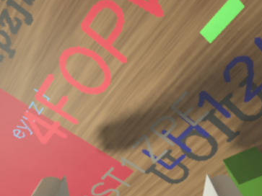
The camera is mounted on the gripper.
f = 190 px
find the forward offset of the block at pixel <254, 176> from the fingertips along the tool axis
Around 1.4 centimetres.
right shift needed to reach the block at pixel <254, 176>? Return a boolean.
True
